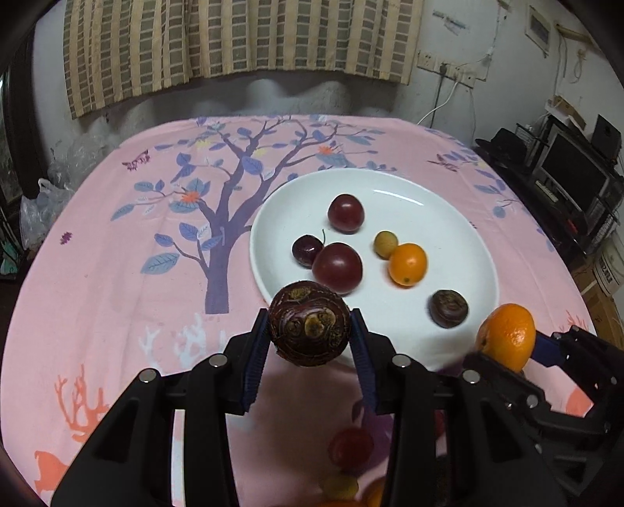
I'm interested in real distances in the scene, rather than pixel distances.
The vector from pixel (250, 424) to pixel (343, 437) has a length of 6.5 cm.
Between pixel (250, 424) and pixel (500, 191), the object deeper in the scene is pixel (500, 191).
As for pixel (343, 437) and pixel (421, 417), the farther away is pixel (343, 437).
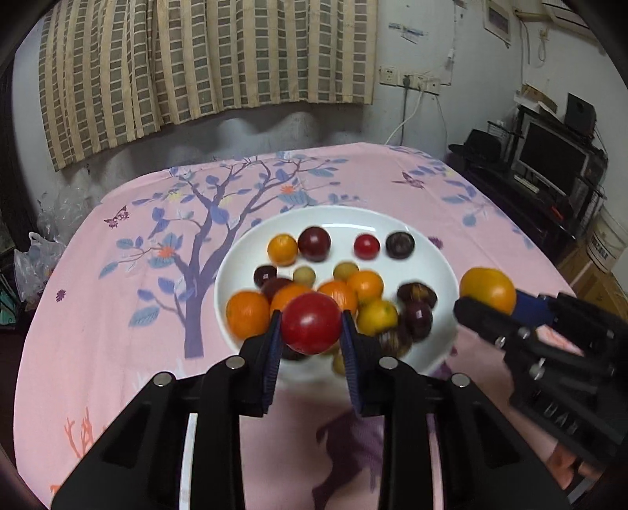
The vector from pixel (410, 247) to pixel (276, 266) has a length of 16.3 cm.
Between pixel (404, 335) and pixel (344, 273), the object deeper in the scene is pixel (344, 273).
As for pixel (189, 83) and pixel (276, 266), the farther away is pixel (189, 83).
